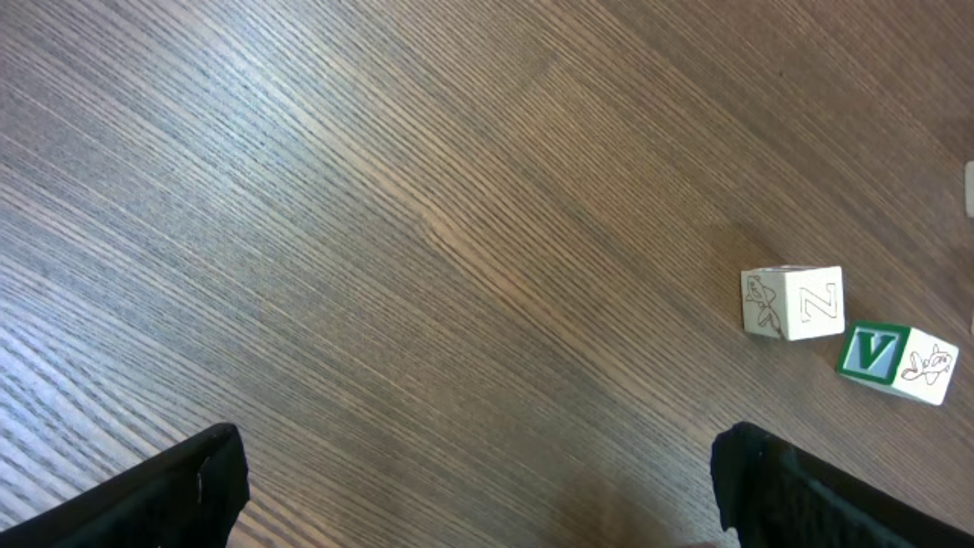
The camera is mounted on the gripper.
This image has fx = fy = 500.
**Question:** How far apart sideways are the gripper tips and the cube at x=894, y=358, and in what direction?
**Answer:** My estimate is 0.187 m to the right.

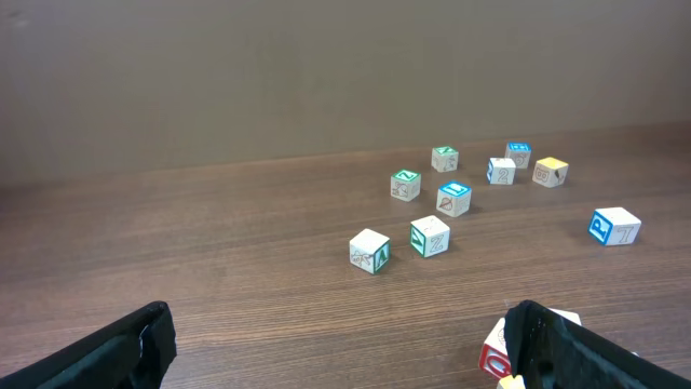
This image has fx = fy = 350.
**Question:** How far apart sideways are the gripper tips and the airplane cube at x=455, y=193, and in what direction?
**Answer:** My estimate is 0.131 m to the right.

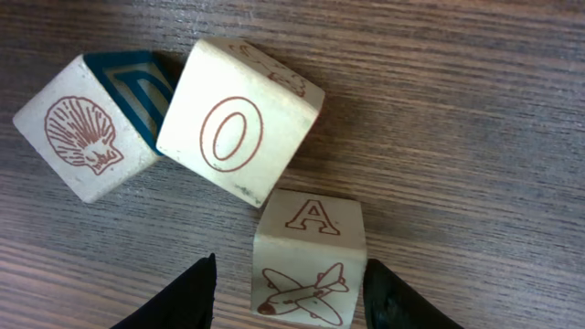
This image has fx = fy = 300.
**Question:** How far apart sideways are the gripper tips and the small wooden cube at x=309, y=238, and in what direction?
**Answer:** My estimate is 0.006 m to the right.

